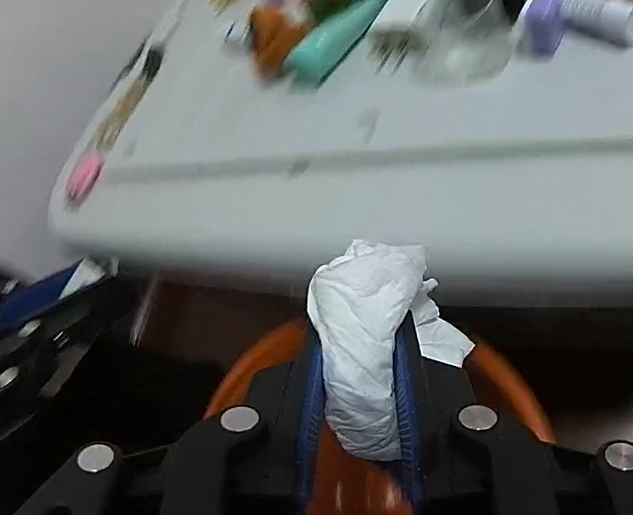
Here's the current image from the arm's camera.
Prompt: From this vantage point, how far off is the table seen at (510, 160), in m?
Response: About 0.215m from the camera.

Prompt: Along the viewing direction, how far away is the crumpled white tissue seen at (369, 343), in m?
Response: Roughly 0.112m.

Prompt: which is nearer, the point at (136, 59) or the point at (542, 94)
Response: The point at (542, 94) is nearer the lens.

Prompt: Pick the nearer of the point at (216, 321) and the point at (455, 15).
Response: Pretty sure it's the point at (455, 15).

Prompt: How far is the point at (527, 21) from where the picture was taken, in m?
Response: Approximately 0.220m.

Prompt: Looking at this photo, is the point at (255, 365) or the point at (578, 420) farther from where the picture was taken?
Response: Probably the point at (578, 420).

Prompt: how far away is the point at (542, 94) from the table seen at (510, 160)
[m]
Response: approx 0.049m

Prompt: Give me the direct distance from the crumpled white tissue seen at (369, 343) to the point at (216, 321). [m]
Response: Around 0.690m.

